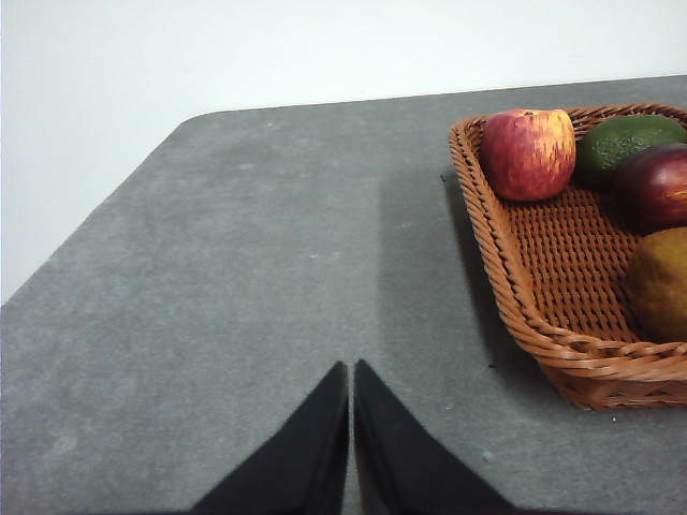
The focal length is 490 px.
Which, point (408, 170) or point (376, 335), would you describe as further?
point (408, 170)

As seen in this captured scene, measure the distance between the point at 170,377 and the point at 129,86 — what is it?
1.827ft

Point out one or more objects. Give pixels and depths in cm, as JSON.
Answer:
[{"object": "green fruit", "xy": [624, 138], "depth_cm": 36.7}, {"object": "dark red fruit", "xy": [655, 185], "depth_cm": 31.6}, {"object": "streaked apple", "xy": [527, 151], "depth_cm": 35.6}, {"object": "golden fruit", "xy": [657, 281], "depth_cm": 24.7}]

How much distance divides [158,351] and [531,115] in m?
0.307

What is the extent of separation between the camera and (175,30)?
0.654 metres

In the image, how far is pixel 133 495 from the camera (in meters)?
0.224

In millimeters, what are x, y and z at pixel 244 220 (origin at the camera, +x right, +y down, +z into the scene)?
(-96, -34, 434)

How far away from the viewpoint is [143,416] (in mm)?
261

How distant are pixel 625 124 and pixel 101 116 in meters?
0.677

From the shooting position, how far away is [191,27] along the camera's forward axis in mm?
651

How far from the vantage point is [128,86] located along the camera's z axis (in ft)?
2.278

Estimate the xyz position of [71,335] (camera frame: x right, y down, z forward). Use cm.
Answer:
(-18.4, 5.1, 32.2)

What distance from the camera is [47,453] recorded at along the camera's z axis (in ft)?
0.809

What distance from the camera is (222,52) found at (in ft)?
2.187

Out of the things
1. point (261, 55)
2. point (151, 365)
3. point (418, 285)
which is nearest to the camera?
point (151, 365)

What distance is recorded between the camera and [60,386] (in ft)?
0.933

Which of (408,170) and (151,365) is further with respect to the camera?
(408,170)

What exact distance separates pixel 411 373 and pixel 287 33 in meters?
0.540
